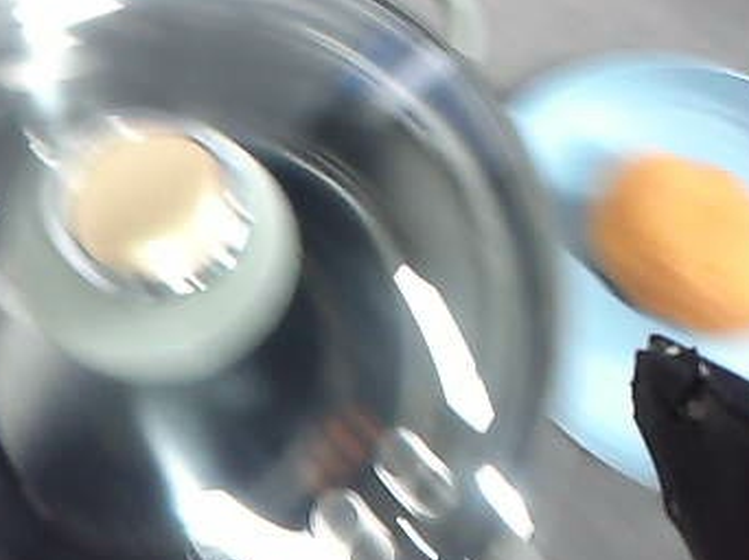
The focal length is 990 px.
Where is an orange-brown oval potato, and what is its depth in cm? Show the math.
Pixel: (686, 241)
Opposite edges: (662, 315), (731, 176)
Size in pixels = sqrt((731 - 662)^2 + (315 - 176)^2) = 155 px
Actual size ≈ 6.6 cm
Depth = focal length * actual size / size in pixels = 990 * 6.6 / 155 = 42.2 cm
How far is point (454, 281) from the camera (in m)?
0.328
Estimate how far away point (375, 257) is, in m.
0.363
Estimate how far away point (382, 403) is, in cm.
34.1
